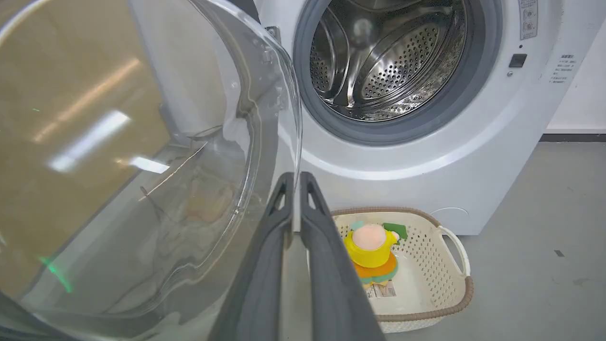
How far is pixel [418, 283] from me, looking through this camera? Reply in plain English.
Pixel [418, 283] lies at roughly 567 mm from the camera.
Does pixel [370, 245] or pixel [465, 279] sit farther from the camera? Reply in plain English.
Between pixel [370, 245] and pixel [465, 279], the greater distance from the camera belongs to pixel [370, 245].
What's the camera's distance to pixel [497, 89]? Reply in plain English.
The camera is separated from pixel [497, 89] by 406 mm.
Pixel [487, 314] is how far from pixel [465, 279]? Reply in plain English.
The straight-line distance between pixel [465, 279] and pixel [487, 314] is 188 mm.
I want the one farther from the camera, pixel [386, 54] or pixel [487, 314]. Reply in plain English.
For pixel [386, 54] versus pixel [487, 314], the deeper object is pixel [386, 54].
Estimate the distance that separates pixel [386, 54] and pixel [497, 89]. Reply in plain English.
Taking depth into account, pixel [386, 54] and pixel [497, 89] are 404 mm apart.
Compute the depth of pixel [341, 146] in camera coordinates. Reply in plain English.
In this image, the depth of pixel [341, 146] is roughly 513 mm.
